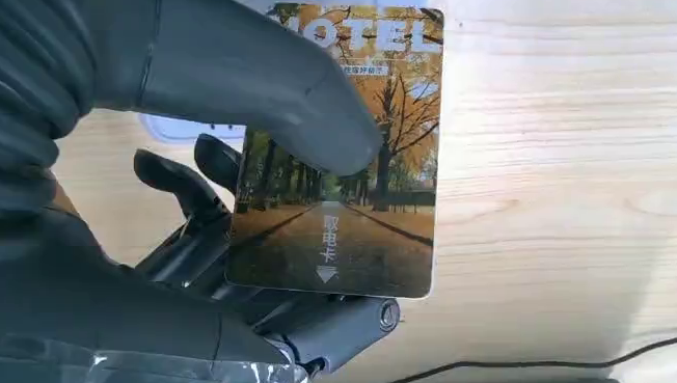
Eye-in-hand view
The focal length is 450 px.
(1) Find the distance between pixel (472,294) and the camera.
Solution: About 35.7 cm from the camera.
(2) depth check: pixel (495,176) vs pixel (470,321), which is farther
Solution: The farther one is pixel (470,321).
(3) If you measured from the camera, would pixel (629,278) or pixel (567,188) be closer?
Solution: Pixel (567,188) is closer to the camera.
(4) Of pixel (604,76) and pixel (524,291), which lies nearer to the camera?
Solution: Pixel (604,76) is closer to the camera.
